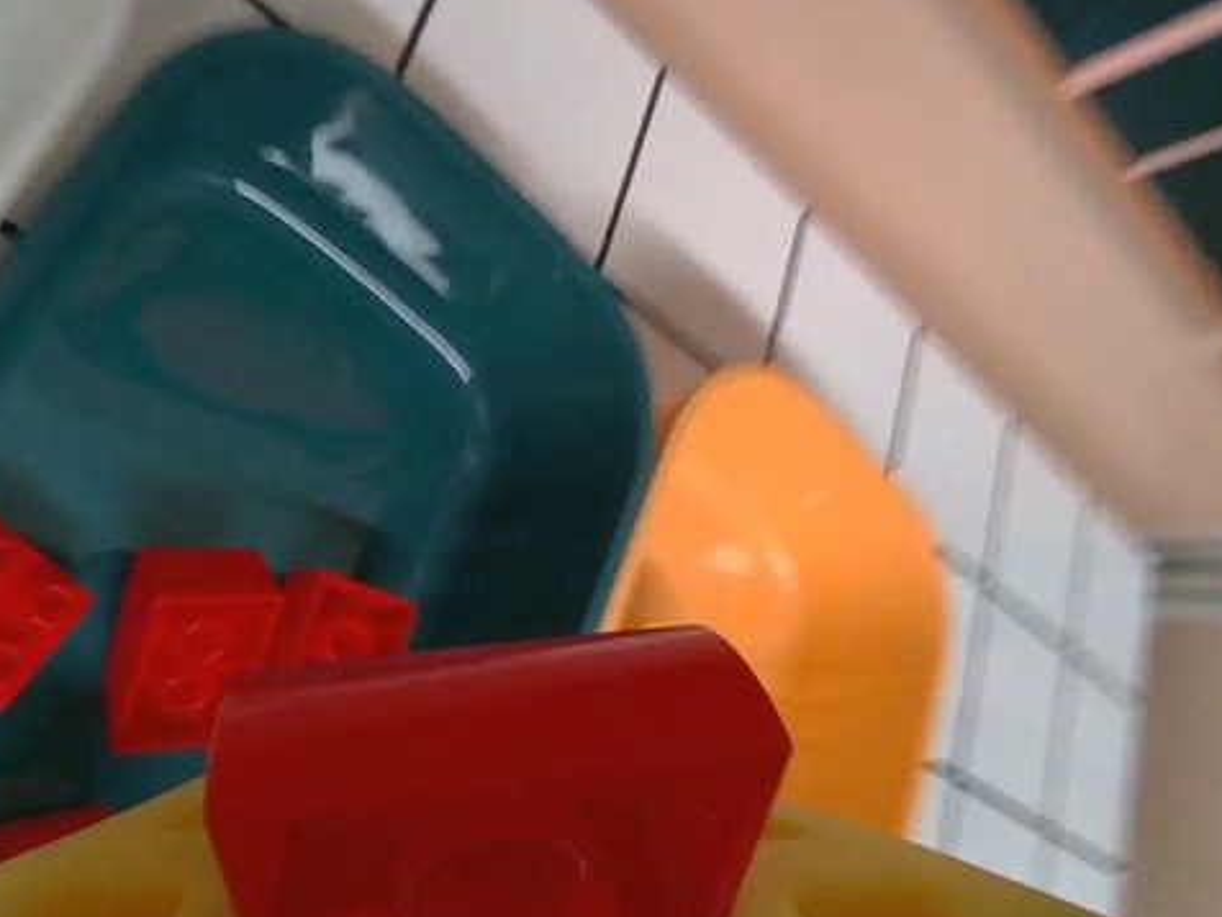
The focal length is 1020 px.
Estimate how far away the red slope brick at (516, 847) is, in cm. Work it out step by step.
Real size ≈ 3.3 cm
Endpoints: (214, 847), (753, 847)
Size in the image = 753 − 214 = 539 px
Depth = focal length × real size / size in the image = 1020 × 3.3 / 539 = 6.2 cm
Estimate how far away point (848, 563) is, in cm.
39.2
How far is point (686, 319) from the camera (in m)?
0.40
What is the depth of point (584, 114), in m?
0.37
